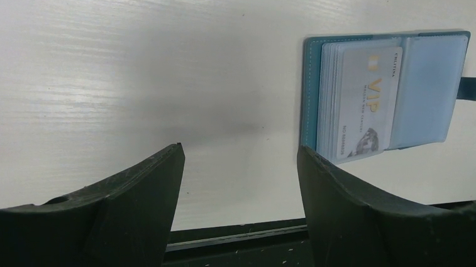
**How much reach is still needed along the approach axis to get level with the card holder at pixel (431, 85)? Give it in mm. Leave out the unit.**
87

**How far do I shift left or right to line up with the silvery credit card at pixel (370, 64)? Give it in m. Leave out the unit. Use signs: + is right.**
+0.094

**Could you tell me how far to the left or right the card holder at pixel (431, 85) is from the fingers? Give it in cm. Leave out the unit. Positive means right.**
+15.7

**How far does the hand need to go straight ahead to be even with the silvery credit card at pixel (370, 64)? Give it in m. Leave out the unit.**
0.079

